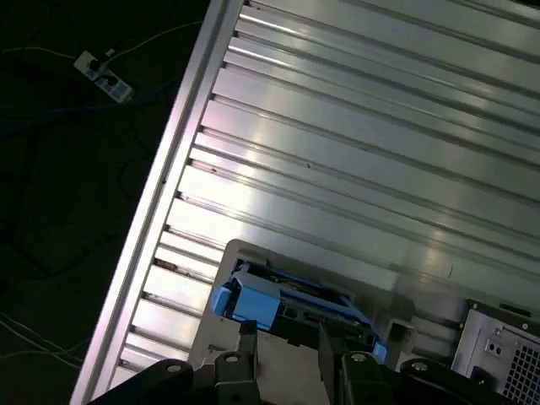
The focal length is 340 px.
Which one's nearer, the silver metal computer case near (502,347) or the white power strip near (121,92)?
The silver metal computer case is nearer the lens.
